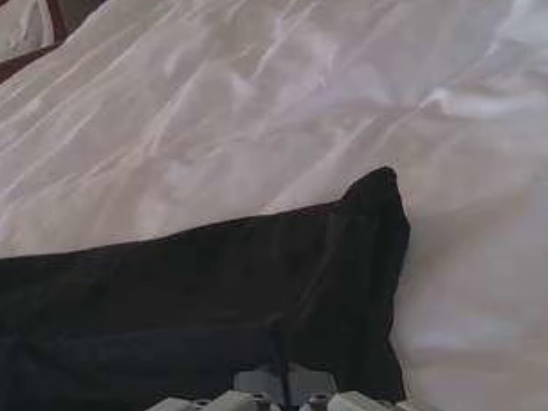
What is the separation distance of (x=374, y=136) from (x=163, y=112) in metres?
0.30

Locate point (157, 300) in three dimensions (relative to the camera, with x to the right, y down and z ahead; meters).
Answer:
(-0.070, 0.058, 0.425)

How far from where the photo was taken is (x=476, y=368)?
302 mm

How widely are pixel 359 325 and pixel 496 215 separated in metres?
0.12

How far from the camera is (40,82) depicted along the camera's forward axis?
112.6 centimetres

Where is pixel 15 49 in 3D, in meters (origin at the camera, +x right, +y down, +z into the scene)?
(-1.184, -0.713, 3.201)

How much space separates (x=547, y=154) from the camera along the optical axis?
0.43m

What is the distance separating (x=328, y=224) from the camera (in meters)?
0.41

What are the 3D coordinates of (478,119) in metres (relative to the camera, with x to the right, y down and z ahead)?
(0.144, -0.060, 0.507)

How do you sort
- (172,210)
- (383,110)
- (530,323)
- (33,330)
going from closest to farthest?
(530,323) → (33,330) → (172,210) → (383,110)

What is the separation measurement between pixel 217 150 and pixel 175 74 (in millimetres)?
291

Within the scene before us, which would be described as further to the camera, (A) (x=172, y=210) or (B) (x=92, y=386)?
(A) (x=172, y=210)

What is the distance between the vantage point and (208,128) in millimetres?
681

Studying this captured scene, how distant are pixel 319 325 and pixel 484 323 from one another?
76mm

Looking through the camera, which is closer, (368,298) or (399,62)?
(368,298)

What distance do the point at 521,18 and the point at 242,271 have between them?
1.297ft

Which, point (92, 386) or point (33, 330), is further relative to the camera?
point (33, 330)

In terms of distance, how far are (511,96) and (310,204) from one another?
6.65 inches

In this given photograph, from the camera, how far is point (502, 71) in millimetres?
580

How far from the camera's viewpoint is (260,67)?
777mm

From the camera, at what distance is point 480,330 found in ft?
1.05

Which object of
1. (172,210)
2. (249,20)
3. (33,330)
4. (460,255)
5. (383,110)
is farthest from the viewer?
(249,20)

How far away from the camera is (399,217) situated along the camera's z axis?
15.88 inches
